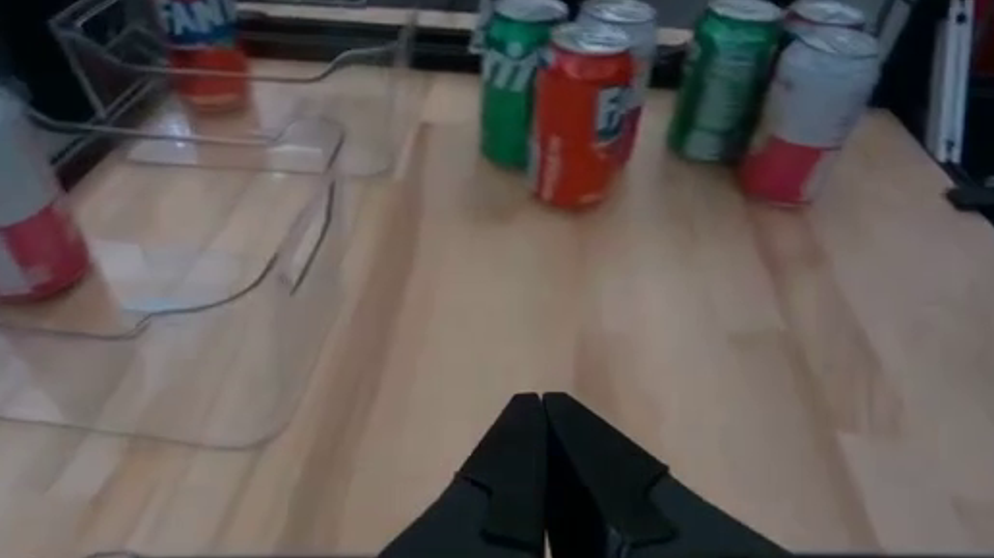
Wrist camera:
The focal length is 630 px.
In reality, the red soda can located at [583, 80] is 60 millimeters wide.
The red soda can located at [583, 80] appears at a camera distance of 409 millimeters.
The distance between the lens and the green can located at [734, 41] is 468 millimeters.
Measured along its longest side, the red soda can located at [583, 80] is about 125 millimeters.
